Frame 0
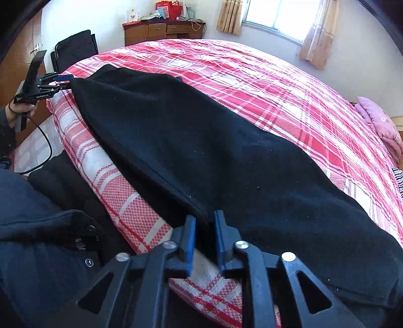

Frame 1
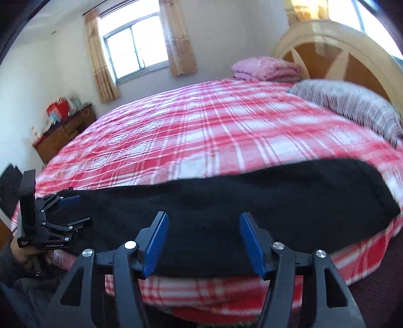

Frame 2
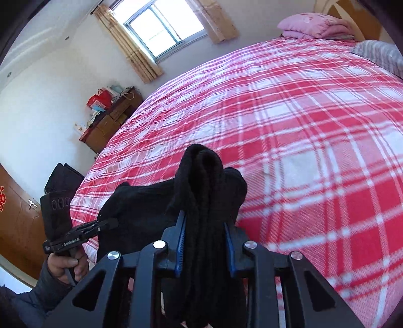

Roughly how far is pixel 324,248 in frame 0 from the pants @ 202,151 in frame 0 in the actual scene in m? 0.163 metres
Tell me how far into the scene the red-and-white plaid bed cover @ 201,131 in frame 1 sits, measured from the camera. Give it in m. 0.406 metres
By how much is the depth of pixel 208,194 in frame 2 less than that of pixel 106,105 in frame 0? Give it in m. 0.087 metres
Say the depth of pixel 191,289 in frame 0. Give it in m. 0.099 metres
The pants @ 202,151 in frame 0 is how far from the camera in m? 0.156 metres
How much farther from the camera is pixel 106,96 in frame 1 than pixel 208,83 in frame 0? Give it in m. 1.618 metres
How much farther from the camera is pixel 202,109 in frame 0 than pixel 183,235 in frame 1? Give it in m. 0.032 metres
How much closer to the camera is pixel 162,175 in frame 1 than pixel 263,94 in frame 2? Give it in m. 0.043 metres
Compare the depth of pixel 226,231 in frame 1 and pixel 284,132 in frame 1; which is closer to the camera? Pixel 226,231 in frame 1
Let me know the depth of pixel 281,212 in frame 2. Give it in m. 0.136 metres
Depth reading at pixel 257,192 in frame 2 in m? 0.169 metres
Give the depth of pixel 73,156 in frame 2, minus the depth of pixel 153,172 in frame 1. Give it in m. 1.403 metres
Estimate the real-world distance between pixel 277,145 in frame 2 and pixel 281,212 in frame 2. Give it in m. 0.099 metres
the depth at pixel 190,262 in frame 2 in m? 0.082 metres
